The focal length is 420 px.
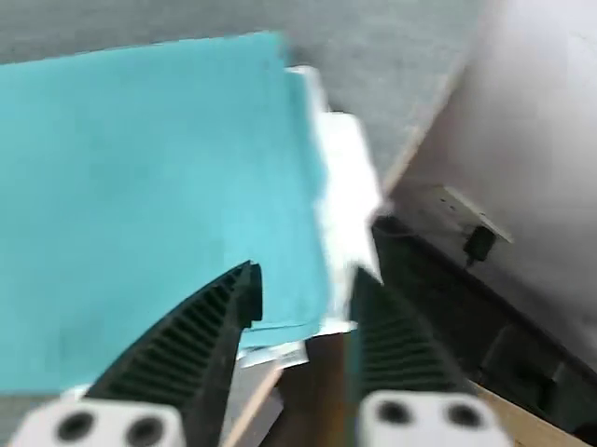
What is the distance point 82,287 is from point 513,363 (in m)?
1.091

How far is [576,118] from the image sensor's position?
1.301 feet

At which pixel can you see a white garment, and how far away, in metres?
(340, 178), 0.222 metres

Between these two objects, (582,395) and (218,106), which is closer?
(218,106)

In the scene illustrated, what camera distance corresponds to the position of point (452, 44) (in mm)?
252

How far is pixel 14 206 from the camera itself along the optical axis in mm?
194

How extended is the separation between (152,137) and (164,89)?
2.3cm

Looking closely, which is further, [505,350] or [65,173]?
[505,350]

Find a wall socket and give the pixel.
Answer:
[466,219]

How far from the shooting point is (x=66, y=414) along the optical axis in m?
0.074

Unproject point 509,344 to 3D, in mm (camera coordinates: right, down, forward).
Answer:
(522, 302, 1024)

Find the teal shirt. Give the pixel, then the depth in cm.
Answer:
(141, 186), 20.3 cm

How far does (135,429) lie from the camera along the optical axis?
2.90 inches

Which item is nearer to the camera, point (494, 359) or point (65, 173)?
point (65, 173)

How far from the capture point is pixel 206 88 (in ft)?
0.677

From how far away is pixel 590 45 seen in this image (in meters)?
0.326

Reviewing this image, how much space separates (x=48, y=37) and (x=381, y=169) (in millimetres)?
185

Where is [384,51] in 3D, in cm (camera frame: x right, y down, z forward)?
(5.2, -9.6, 24.3)

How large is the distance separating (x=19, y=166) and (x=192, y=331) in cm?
14.7

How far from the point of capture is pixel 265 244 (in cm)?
21.3
